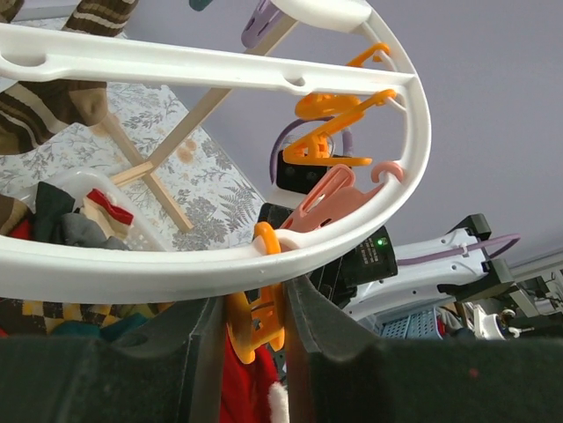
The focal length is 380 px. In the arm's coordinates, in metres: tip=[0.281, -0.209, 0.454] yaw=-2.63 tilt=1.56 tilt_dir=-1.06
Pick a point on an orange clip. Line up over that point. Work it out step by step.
Orange clip: at (264, 310)
Going straight down, the gripper lands at: (256, 263)
Gap right in the picture: about -0.008 m (measured in the arm's xy plane; from this camera angle, the point appears right of the landing spot)
Gap up in the picture: about -0.028 m
Picture right, in the arm's axes = (cos(yaw), sin(yaw)) = (cos(-2.63), sin(-2.63)) = (-0.872, -0.490)
Picture up, in the arm's axes = (-sin(yaw), cos(yaw)) = (0.490, -0.872)
Move = gap right * picture right + gap up * picture up = -0.008 * (-0.872, -0.490) + (-0.028) * (0.490, -0.872) = (-0.007, 0.028) m
New position = tip + move = (0.281, -0.209) + (-0.007, 0.028) = (0.274, -0.181) m
Distance to move = sqrt((-0.007)^2 + 0.028^2) = 0.029 m
Lined up before moving (within 0.02 m)? 0.029 >= 0.02, so no
